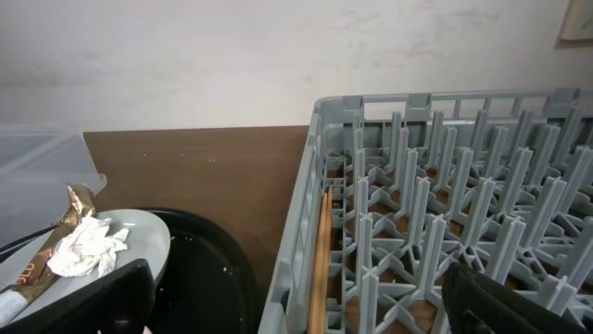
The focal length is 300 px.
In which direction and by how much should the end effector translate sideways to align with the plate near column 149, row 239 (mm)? left: 168
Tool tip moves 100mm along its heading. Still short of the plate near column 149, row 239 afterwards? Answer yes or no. Yes.
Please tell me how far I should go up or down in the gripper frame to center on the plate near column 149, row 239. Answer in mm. down: 149
